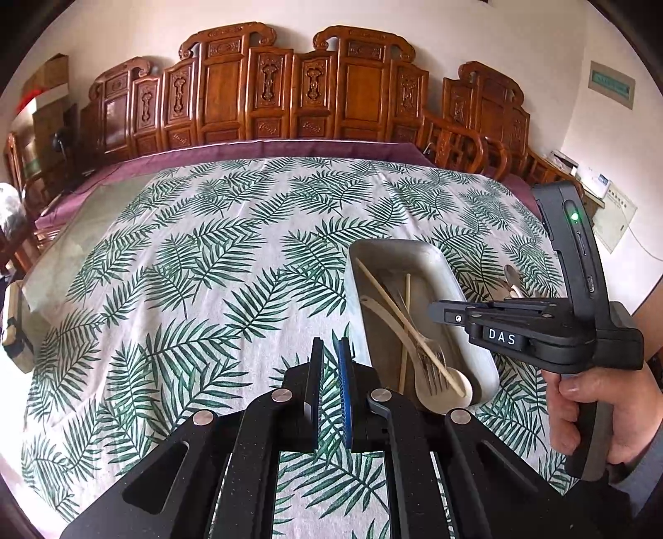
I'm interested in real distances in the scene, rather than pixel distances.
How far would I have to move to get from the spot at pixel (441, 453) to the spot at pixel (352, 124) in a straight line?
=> 134.4 cm.
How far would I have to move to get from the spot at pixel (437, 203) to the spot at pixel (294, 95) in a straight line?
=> 97.2 cm.
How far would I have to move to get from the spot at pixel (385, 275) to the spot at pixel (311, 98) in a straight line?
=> 112.8 cm.
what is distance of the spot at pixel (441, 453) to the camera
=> 6.0 cm.
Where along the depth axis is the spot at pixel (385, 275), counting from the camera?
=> 33.3 cm.
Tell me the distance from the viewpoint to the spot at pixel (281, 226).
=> 39.8 cm.
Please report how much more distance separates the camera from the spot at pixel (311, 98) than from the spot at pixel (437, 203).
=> 50.4 cm.
